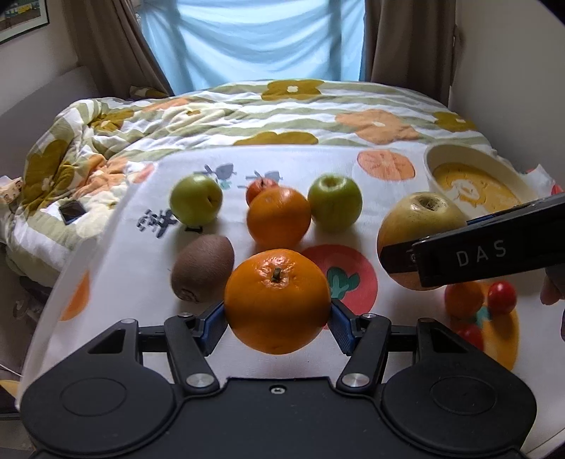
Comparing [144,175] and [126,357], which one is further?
[144,175]

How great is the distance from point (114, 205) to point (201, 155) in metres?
0.454

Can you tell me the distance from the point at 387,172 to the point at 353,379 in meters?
0.311

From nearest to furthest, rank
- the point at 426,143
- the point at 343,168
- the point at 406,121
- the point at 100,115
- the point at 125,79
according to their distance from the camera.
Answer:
the point at 343,168, the point at 426,143, the point at 406,121, the point at 100,115, the point at 125,79

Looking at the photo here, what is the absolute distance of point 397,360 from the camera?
0.164 m

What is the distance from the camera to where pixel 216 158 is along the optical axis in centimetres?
36.1

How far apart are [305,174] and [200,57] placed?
148.1cm

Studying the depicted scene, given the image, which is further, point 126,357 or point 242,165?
point 242,165

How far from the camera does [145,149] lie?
32.58 inches

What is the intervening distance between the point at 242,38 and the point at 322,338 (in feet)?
5.295

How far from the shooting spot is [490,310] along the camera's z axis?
0.582 feet

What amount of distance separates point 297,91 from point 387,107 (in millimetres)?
394

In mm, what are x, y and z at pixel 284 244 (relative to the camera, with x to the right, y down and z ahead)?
(5, 0, 228)

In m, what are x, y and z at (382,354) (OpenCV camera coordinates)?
(0.033, 0.034, 0.073)

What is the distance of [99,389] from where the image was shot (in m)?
0.048

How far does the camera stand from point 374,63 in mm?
1125

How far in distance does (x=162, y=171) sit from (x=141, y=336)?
1.063 feet

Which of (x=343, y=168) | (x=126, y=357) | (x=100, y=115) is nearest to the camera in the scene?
(x=126, y=357)

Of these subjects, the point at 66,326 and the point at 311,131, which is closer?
the point at 66,326

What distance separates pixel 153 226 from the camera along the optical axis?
0.912ft

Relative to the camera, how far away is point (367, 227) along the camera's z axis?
25.5 cm

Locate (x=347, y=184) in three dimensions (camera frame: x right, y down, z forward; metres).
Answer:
(0.063, -0.055, 0.230)

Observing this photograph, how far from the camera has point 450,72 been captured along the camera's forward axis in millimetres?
980
